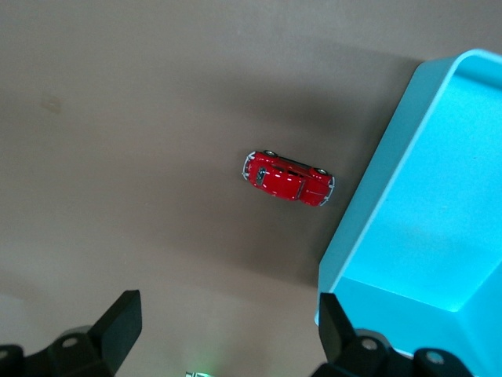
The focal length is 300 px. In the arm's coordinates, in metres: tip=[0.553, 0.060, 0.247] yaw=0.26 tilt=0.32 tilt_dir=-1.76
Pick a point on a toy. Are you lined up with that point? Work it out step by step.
Toy: at (285, 178)
Where the gripper would land: (267, 167)
Offset right in the image ~ 0.022 m
Offset up in the image ~ -0.010 m
Image right, in the arm's axes = (cos(yaw), sin(yaw)) = (cos(0.26), sin(0.26)) = (0.966, 0.257)
Image up, in the arm's axes = (-sin(yaw), cos(yaw)) = (-0.257, 0.966)
Move = offset right * image right + offset up * image up = 0.022 * (0.966, 0.257) + (-0.010) * (-0.257, 0.966) = (0.024, -0.004) m
New position = tip + move = (0.553, 0.060) + (0.024, -0.004) = (0.577, 0.056) m
Distance to move = sqrt(0.024**2 + (-0.004)**2) = 0.024 m
Lined up (within 0.02 m)? 0.024 >= 0.02, so no
